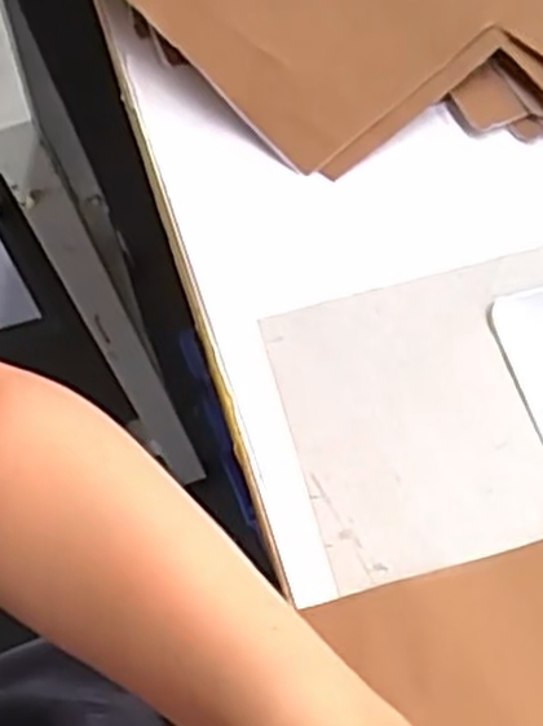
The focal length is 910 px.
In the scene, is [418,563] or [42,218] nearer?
[418,563]

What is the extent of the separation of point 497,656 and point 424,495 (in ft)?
0.225

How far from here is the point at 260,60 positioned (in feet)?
1.551

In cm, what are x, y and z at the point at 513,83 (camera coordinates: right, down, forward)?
(12.2, -14.0, 45.0)

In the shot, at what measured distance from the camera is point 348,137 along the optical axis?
1.468 feet

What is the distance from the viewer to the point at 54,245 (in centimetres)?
75.7

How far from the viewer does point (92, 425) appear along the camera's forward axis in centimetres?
34.9

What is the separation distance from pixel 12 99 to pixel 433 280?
0.382 metres

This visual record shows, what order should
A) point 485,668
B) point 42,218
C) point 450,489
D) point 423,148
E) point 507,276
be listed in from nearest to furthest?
1. point 485,668
2. point 450,489
3. point 507,276
4. point 423,148
5. point 42,218

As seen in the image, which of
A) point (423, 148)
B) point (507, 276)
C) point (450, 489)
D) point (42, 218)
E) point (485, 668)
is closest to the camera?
point (485, 668)

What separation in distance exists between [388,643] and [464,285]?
16.6cm

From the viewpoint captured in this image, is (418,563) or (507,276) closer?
(418,563)

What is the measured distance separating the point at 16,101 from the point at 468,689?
0.517m

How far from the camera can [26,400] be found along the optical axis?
0.350m

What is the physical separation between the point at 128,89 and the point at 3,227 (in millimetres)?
266

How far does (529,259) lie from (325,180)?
107mm

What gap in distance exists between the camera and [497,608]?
0.327m

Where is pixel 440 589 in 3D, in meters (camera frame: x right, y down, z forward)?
(0.064, 0.085, 0.334)

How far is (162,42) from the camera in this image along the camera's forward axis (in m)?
0.485

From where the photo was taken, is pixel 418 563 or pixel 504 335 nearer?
pixel 418 563

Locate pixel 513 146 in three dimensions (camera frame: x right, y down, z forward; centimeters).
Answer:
(12.2, -10.8, 45.0)

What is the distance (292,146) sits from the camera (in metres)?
0.460

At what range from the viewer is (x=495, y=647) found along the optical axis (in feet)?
1.045
